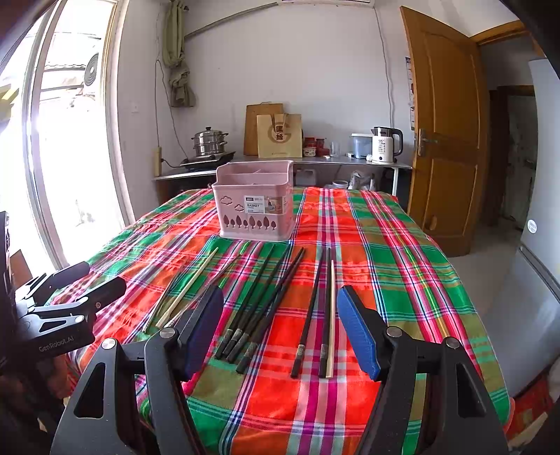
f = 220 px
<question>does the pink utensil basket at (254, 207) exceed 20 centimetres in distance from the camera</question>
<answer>Yes.</answer>
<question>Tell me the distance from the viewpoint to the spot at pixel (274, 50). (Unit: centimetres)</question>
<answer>129.3 centimetres.</answer>
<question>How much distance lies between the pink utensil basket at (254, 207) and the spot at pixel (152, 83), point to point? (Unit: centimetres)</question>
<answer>164.7 centimetres.</answer>
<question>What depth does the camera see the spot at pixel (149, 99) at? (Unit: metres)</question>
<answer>1.179 metres.</answer>
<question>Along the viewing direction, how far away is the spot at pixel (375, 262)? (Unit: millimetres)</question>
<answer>319 millimetres.</answer>
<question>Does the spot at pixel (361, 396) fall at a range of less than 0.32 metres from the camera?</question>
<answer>Yes.</answer>
